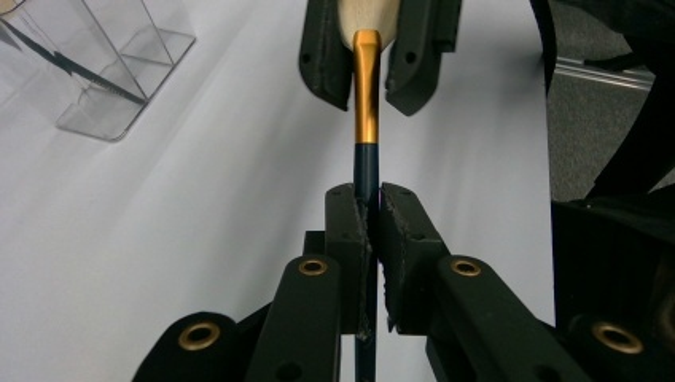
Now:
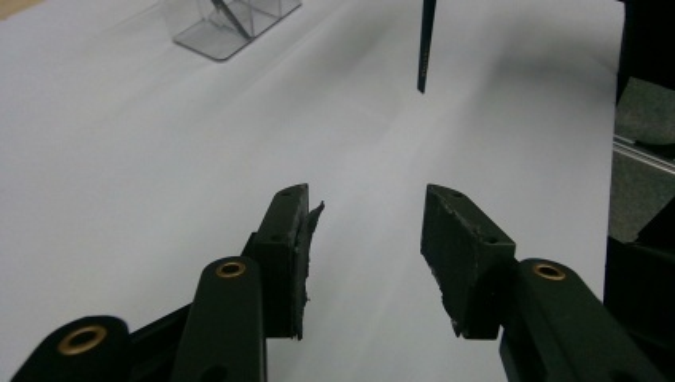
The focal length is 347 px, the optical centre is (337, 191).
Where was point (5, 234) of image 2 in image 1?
out of view
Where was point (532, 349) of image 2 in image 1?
on the gripper
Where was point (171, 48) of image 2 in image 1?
[56, 136]
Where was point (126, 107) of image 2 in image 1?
[17, 229]
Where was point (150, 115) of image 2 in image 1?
[47, 232]
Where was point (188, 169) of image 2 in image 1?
[103, 291]
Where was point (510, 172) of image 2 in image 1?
[448, 200]
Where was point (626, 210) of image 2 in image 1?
[586, 133]
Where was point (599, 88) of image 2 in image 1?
[527, 69]
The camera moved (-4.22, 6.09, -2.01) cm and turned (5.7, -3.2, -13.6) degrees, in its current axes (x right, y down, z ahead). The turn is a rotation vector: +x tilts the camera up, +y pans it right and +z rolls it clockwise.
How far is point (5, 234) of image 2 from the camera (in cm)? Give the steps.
Same point in image 1: out of view, so can't triangulate
Depth ≈ 19.1 cm
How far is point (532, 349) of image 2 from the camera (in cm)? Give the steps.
Same point in image 1: it moves with the camera, so can't triangulate
Depth ≈ 6.3 cm
